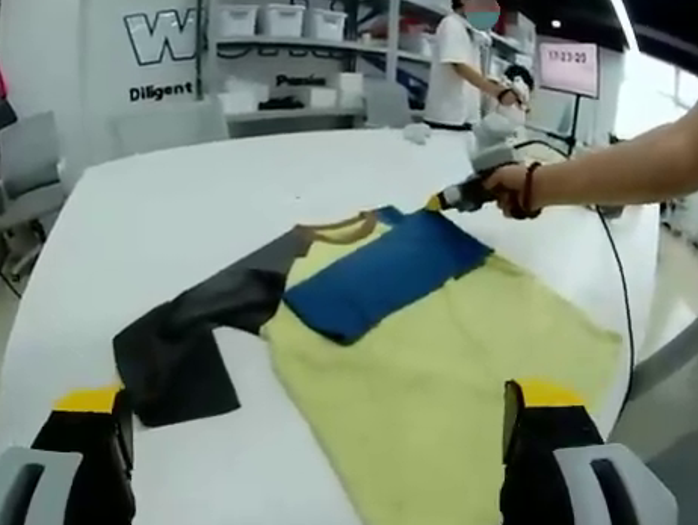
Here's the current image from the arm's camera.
Q: Estimate how far from the lens the point at 194,345 is.
A: about 10.2 inches
Q: What's the depth to the point at 198,469?
A: about 6.7 inches
Q: Quick one: depth of the point at 366,177?
A: about 27.7 inches
Q: Of the point at 278,229 and the point at 324,205, which lies nearer to the camera?
A: the point at 278,229
Q: How far does the camera sit from the point at 460,239?
A: about 18.2 inches
